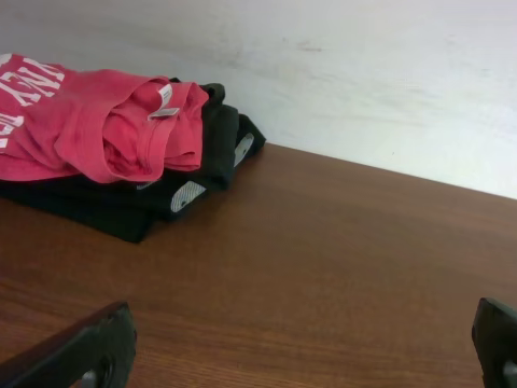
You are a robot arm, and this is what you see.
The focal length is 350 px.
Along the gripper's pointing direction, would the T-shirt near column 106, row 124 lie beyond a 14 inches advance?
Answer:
no
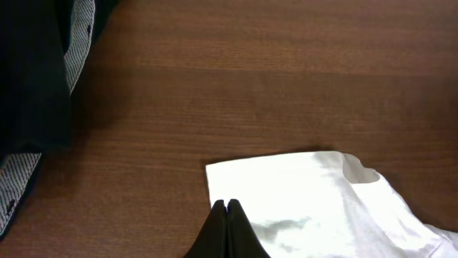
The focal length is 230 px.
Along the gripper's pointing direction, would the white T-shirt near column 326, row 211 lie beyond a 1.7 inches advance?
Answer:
yes
